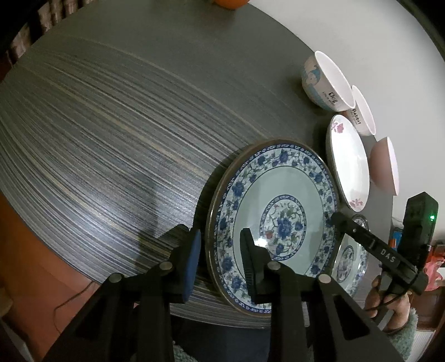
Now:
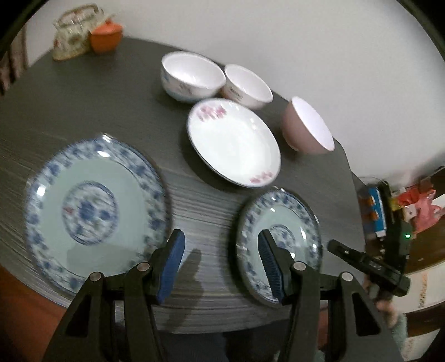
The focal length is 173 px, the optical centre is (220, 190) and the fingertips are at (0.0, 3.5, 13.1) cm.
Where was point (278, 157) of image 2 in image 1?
[368, 189]
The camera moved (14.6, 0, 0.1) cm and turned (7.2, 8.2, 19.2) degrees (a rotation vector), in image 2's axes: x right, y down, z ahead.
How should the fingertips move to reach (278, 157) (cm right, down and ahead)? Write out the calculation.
Match in image 1: (368, 189)
Lens distortion: too large to triangulate
Depth ≈ 30.1 cm
Right of the camera ≈ 10.6 cm
Down from the camera ≈ -6.1 cm
From the fingertips = (right, down, depth) − fingertips = (10.6, -6.1, 30.1) − (0.0, 3.5, 13.1) = (10.6, -9.6, 17.0) cm
If I closed now, would that point be between the fingertips? no
